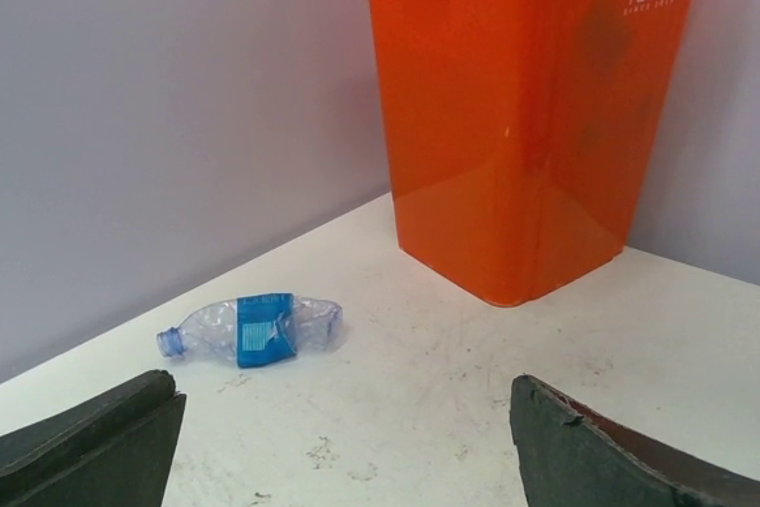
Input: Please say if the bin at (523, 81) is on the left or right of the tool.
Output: Right
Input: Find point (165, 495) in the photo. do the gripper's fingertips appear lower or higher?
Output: Higher
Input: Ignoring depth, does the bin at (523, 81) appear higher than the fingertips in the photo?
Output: Yes
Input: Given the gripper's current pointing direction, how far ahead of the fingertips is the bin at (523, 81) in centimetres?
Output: 40.2cm
